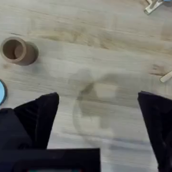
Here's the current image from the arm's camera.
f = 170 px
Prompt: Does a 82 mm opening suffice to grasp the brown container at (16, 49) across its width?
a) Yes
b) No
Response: a

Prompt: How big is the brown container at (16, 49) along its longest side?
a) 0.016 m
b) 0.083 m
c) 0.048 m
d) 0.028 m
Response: b

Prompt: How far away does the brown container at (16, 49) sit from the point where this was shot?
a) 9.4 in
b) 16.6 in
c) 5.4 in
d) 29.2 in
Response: b

